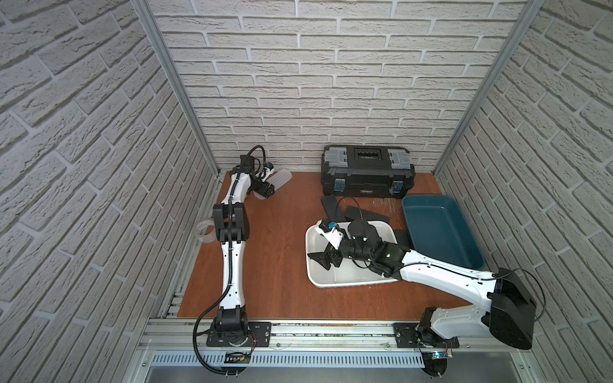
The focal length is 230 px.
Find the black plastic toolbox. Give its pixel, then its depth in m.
(348, 170), 0.998 m
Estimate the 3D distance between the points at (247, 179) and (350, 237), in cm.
46.7
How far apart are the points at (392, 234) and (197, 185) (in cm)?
90.5
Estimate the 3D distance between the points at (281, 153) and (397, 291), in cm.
81.9
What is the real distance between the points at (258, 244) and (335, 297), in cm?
37.4
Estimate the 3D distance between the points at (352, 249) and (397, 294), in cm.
34.9
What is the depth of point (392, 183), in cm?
101.3
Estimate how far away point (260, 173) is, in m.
1.040
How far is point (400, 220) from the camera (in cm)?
105.1
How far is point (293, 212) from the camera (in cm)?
106.9
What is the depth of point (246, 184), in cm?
84.7
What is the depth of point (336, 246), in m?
0.662
